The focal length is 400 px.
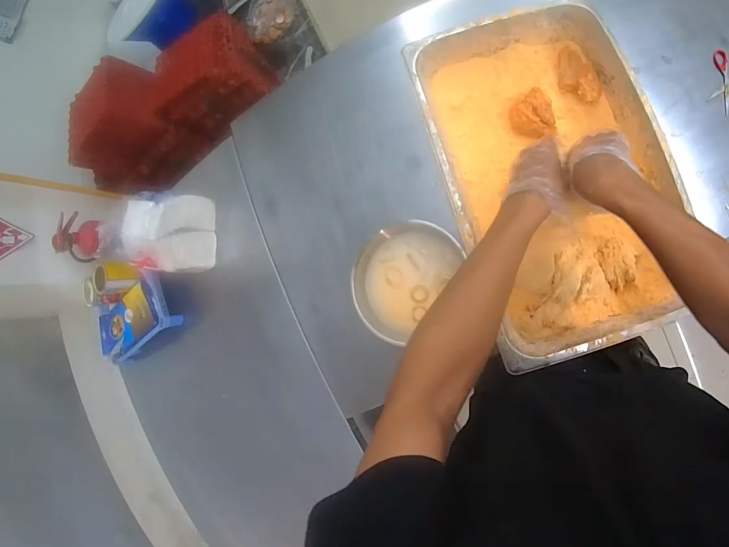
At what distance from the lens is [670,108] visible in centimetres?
52.1

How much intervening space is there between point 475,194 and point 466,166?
0.052 m

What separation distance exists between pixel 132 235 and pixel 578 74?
85.6 cm

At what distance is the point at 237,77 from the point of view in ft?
4.071

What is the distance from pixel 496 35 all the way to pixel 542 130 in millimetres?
184

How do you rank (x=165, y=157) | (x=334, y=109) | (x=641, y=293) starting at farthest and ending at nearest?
(x=165, y=157) → (x=334, y=109) → (x=641, y=293)

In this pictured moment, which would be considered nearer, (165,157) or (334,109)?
(334,109)

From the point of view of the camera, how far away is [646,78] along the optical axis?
542 mm

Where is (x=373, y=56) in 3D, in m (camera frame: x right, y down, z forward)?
(-0.007, -0.462, 0.770)

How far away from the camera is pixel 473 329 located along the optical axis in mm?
348

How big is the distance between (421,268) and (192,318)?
0.598 m

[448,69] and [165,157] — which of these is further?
[165,157]

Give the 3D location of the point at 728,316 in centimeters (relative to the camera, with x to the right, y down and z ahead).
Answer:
(30.7, 3.5, 23.4)

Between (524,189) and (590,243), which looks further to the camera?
(590,243)

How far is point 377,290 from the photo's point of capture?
68.0cm

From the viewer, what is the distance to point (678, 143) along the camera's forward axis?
0.516 metres

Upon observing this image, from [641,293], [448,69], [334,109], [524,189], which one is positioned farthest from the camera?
[334,109]

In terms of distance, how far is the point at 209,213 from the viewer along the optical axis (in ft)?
2.733

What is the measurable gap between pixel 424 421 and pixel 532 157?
12.80 inches

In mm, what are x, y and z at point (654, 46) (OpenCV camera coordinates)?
(522, -464, 527)

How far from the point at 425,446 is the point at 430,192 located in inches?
19.24

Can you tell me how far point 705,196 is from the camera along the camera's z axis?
1.613 feet

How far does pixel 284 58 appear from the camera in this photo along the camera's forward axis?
1720 millimetres
